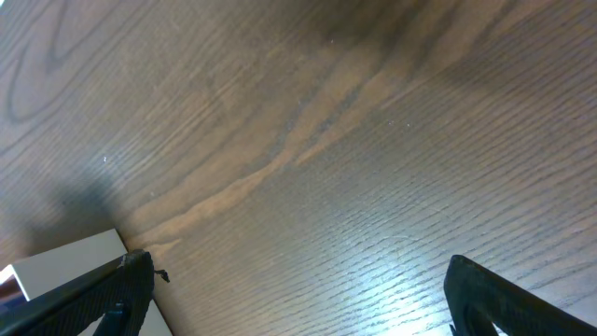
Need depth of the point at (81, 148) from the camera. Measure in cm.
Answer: 33.0 cm or so.
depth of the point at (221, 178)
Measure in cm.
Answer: 26.5 cm.
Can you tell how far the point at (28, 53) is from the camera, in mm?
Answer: About 346 mm from the camera.
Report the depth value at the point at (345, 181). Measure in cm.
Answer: 22.5 cm or so.
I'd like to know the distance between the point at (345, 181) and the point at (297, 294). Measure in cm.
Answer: Approximately 10.5 cm.
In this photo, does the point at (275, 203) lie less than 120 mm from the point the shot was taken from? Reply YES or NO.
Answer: NO
